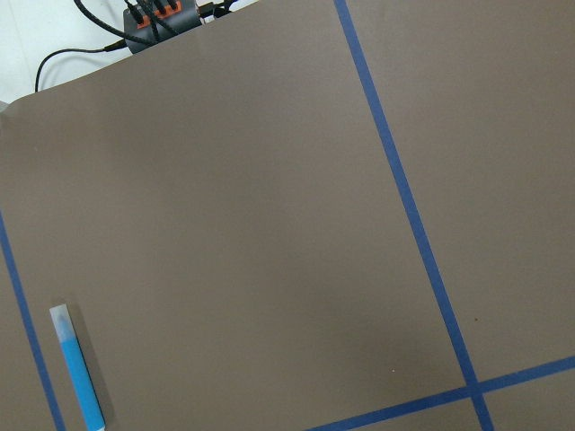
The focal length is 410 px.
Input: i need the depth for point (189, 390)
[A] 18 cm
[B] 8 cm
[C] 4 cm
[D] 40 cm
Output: D
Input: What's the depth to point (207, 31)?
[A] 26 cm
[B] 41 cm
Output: B
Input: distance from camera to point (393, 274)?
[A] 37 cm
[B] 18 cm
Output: A
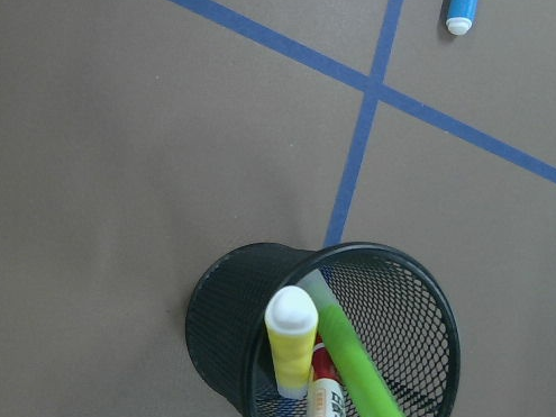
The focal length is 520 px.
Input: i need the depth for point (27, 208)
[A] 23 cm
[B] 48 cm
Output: A
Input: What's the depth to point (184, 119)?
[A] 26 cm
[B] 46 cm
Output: A
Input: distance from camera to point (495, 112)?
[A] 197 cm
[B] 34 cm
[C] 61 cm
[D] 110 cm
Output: B
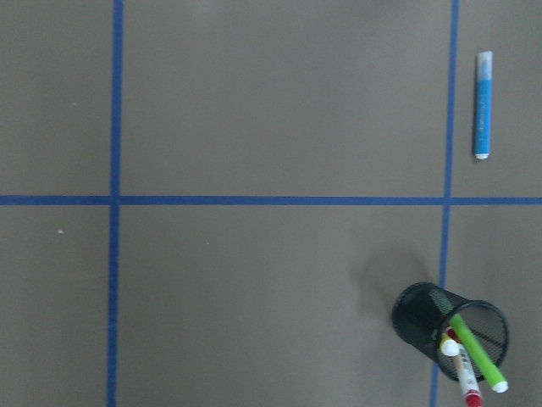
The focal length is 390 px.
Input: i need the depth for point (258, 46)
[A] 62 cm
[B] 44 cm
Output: B
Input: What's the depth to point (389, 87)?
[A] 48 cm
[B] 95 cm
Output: A
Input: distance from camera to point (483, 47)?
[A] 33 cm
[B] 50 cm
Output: B
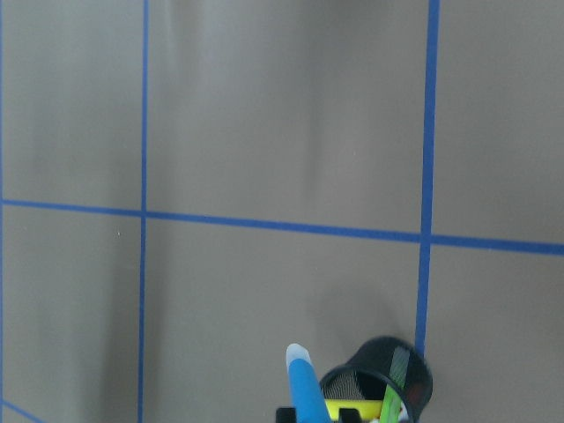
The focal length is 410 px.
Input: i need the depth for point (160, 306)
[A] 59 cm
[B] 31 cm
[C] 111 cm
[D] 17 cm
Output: A
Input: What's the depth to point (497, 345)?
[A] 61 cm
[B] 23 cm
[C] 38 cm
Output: C
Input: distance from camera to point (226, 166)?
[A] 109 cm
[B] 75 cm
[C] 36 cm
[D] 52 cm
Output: D
